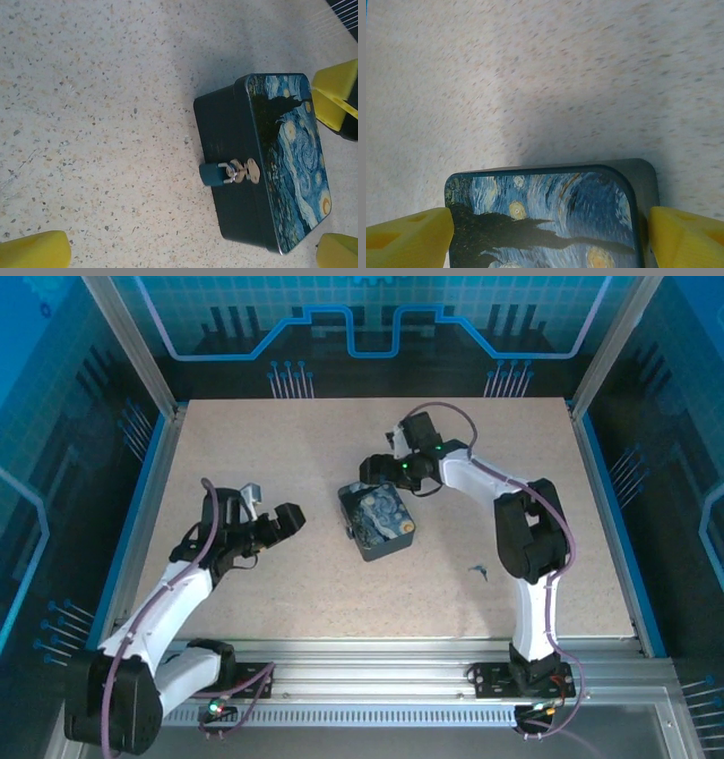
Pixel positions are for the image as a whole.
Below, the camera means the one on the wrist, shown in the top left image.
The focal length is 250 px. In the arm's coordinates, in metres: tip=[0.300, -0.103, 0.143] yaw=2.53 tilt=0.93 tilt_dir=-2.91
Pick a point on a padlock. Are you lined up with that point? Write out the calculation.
Padlock: pixel (230, 173)
Going straight down, the gripper lands at: (79, 219)
Offset right in the picture ≈ 0.125 m
Offset up in the picture ≈ 0.040 m
Picture right, in the arm's axes = (cos(yaw), sin(yaw)) = (cos(2.53), sin(2.53)) = (-0.819, 0.574)
Picture up, in the arm's axes = (-sin(yaw), cos(yaw)) = (-0.574, -0.819)
Move = offset right × picture right + offset up × picture up = 0.125 × (-0.819, 0.574) + 0.040 × (-0.574, -0.819) = (-0.125, 0.039) m
Goal = tip + move = (0.300, -0.103) + (-0.125, 0.039) = (0.175, -0.064) m
Length of the move = √((-0.125)² + 0.039²) = 0.131 m
Lined up (within 0.02 m)? 0.131 ≥ 0.02, so no
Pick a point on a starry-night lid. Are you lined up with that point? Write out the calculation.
Starry-night lid: pixel (291, 153)
Going straight down, the gripper lands at: (79, 219)
Offset right in the picture ≈ 0.181 m
Offset up in the picture ≈ 0.062 m
Picture right, in the arm's axes = (cos(yaw), sin(yaw)) = (cos(2.53), sin(2.53)) = (-0.819, 0.574)
Picture up, in the arm's axes = (-sin(yaw), cos(yaw)) = (-0.574, -0.819)
Move = offset right × picture right + offset up × picture up = 0.181 × (-0.819, 0.574) + 0.062 × (-0.574, -0.819) = (-0.184, 0.053) m
Goal = tip + move = (0.300, -0.103) + (-0.184, 0.053) = (0.116, -0.050) m
Length of the move = √((-0.184)² + 0.053²) = 0.191 m
Lined up (within 0.02 m)? 0.191 ≥ 0.02, so no
